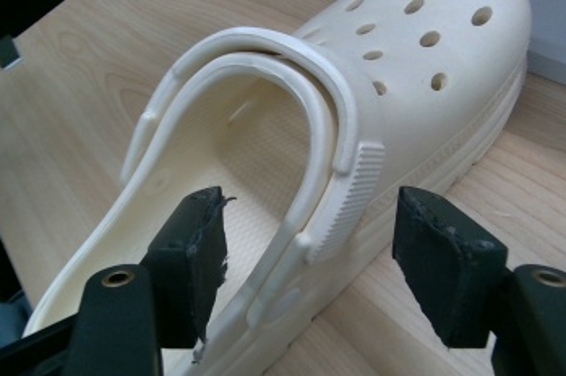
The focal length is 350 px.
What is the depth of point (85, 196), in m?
0.230
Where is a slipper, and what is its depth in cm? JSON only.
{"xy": [312, 119], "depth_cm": 9.2}
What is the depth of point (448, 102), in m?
0.125
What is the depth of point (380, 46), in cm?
13.4
